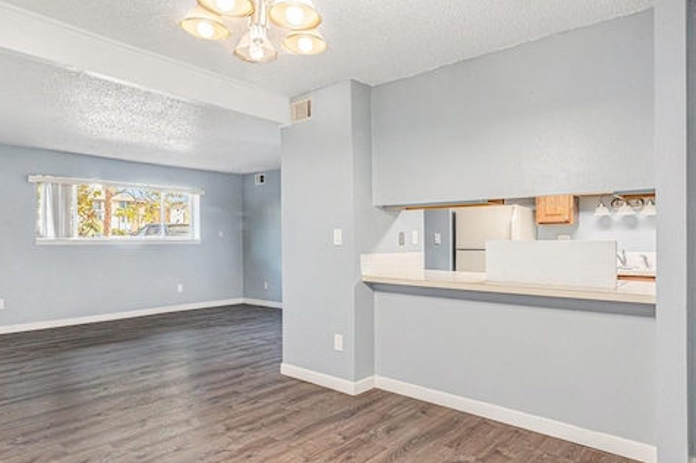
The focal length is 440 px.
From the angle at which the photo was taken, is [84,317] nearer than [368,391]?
No

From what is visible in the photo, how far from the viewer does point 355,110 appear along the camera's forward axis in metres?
3.48

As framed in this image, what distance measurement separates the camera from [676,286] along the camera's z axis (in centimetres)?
207

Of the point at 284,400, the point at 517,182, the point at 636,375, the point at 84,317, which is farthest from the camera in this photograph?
the point at 84,317

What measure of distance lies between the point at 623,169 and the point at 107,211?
6.81m

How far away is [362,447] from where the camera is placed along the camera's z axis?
2.54 m

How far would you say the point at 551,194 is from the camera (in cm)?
267

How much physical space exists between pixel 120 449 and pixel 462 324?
7.42 ft

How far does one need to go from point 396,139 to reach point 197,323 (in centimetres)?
440

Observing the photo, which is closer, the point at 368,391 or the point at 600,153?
the point at 600,153

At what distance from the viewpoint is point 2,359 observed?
4.53 metres

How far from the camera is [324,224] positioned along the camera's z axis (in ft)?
12.0

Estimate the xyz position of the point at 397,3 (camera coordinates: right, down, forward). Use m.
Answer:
(0.26, -1.19, 2.32)

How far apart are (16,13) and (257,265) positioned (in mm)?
5972

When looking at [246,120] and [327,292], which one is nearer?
[327,292]

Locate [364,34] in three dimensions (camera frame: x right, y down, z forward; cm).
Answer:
(10, -118, 267)

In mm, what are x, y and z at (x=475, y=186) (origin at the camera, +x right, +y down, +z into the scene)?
(867, -302, 2985)

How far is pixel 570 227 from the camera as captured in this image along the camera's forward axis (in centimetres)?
470

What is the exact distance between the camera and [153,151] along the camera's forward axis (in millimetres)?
6172

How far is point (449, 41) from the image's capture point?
9.08ft

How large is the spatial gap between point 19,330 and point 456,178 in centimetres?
595

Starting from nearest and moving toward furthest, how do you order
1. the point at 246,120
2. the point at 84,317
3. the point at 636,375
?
the point at 636,375, the point at 246,120, the point at 84,317

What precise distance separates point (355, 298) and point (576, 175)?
178 centimetres
